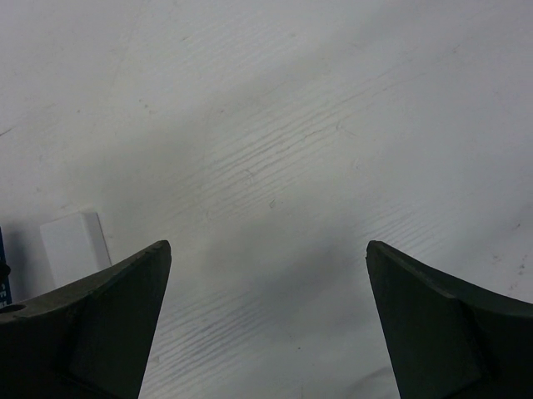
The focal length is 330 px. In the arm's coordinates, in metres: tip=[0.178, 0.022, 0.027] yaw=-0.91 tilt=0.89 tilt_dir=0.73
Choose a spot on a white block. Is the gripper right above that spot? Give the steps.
White block: pixel (72, 238)
Spot straight below the gripper: (276, 236)
Offset right in the picture ~ -0.115 m
Offset up in the picture ~ -0.001 m
Picture right, in the arm's axes = (cos(yaw), sin(yaw)) = (cos(-0.91), sin(-0.91)) = (0.614, -0.790)
Picture up, in the arm's axes = (-sin(yaw), cos(yaw)) = (0.790, 0.614)
Move = offset right * picture right + offset up * picture up = -0.115 * (0.614, -0.790) + (-0.001) * (0.790, 0.614) = (-0.071, 0.090) m
Target = tip + move = (0.178, 0.022) + (-0.071, 0.090) = (0.107, 0.112) m
Distance to move = sqrt((-0.071)**2 + 0.090**2) = 0.115 m
Lined up (within 0.02 m)? 0.115 >= 0.02, so no
